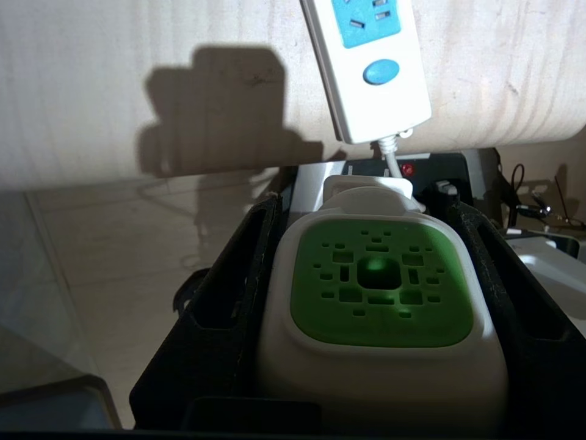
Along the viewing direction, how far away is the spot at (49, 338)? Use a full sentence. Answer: The distance between the camera and the spot at (49, 338) comes out to 1182 mm.
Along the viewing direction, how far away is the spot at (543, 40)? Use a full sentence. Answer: The distance between the camera and the spot at (543, 40) comes out to 246 mm.
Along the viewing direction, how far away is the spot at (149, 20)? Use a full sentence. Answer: The distance between the camera and the spot at (149, 20) comes out to 224 mm.
